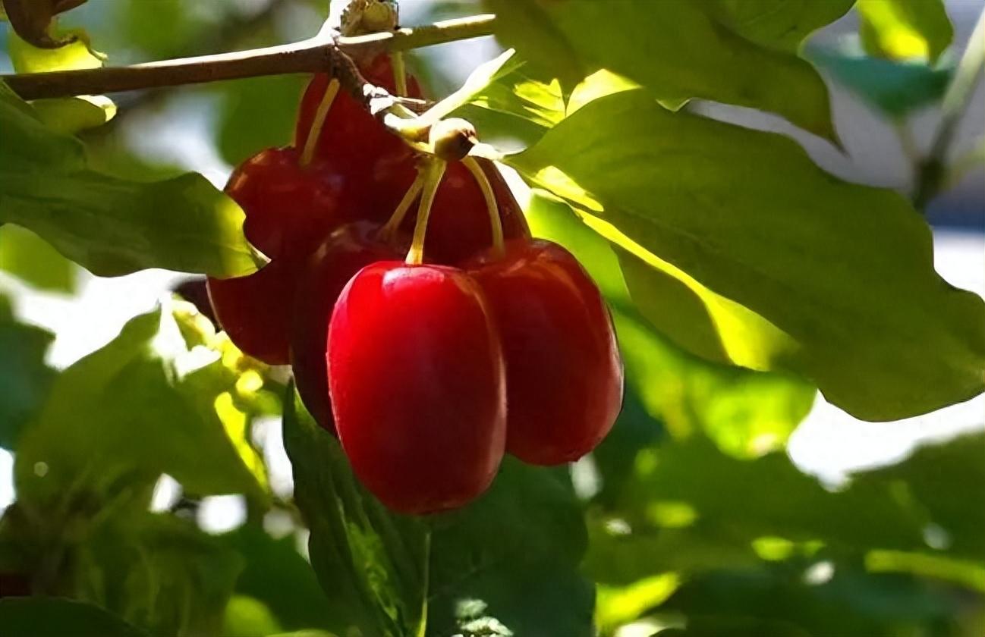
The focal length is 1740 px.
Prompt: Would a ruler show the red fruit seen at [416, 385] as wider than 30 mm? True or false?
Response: False.

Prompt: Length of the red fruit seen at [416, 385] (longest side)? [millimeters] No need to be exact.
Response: 17

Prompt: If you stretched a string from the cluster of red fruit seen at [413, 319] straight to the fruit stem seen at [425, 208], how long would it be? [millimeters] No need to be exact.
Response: 11

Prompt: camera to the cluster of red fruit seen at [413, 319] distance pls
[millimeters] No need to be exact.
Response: 120

